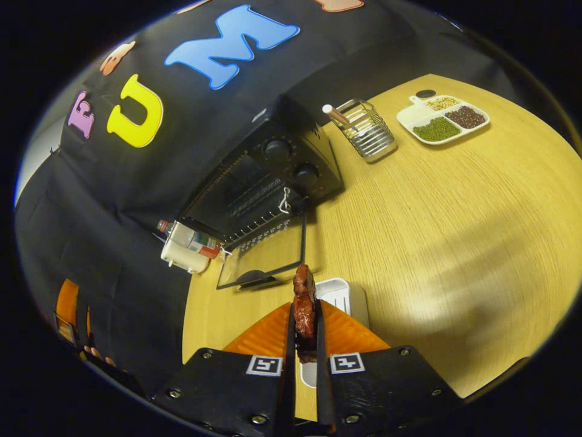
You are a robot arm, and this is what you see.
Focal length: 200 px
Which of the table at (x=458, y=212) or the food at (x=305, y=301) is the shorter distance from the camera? the food
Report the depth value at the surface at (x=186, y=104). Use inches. about 17.5 in
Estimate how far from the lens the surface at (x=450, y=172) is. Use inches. about 7.6 in
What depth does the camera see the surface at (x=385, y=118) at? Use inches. about 13.5 in
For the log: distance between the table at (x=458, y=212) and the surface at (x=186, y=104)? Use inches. about 28.2 in
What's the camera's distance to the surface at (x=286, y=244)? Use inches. about 12.4 in
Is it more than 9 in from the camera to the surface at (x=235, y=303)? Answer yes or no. yes
